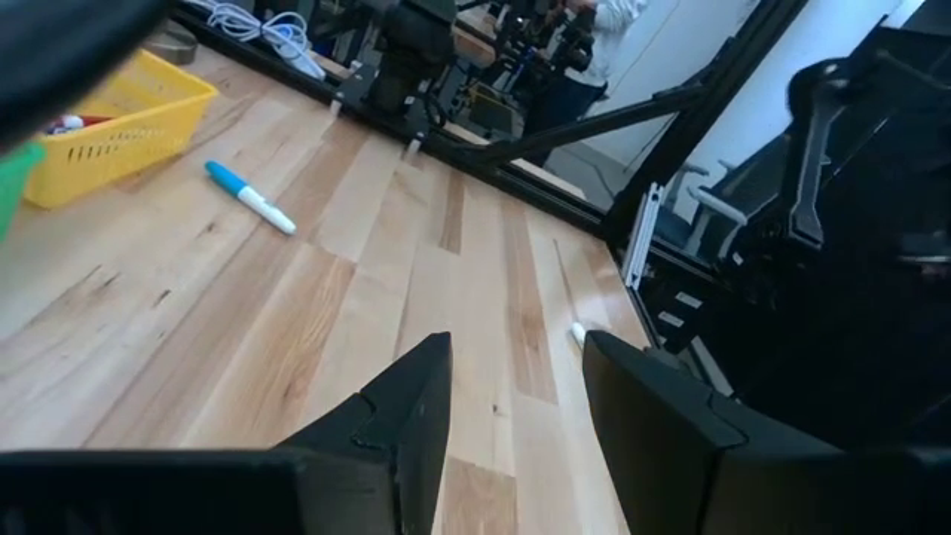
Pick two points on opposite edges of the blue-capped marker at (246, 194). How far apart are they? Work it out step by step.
Real size ≈ 8.6 cm
Edges: (206, 165), (294, 229)
Size in pixels = √((294 − 206)² + (229 − 165)²) = 109 px
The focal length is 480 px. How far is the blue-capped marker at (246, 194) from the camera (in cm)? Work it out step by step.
Distance from the camera = focal length × real size ÷ size in pixels = 480 × 8.6 ÷ 109 = 37.9 cm
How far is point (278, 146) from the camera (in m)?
0.467
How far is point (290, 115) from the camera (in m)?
0.533
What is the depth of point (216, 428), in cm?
22.8
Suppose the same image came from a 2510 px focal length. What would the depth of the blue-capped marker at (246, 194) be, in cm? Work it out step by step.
Distance from the camera = focal length × real size ÷ size in pixels = 2510 × 8.6 ÷ 109 = 198.0 cm
